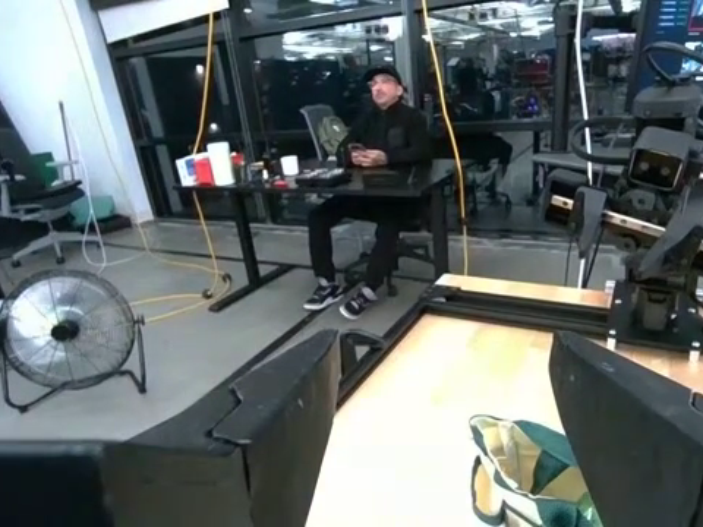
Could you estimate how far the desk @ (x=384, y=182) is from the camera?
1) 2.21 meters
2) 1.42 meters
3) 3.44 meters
1) 2.21 meters

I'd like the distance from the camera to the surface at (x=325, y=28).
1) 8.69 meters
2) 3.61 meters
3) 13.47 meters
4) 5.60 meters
2) 3.61 meters

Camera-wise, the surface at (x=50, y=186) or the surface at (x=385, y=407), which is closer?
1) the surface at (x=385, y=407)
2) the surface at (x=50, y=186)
1) the surface at (x=385, y=407)

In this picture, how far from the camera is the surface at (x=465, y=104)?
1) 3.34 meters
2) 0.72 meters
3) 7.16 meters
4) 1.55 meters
1) 3.34 meters

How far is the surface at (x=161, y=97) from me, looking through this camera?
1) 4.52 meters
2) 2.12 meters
1) 4.52 meters

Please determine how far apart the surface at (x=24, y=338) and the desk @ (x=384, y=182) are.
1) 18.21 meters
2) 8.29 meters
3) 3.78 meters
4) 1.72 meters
4) 1.72 meters

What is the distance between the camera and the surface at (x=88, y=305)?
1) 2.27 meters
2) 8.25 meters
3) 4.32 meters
1) 2.27 meters

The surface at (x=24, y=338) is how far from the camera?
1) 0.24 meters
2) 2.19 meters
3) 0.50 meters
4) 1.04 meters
2) 2.19 meters

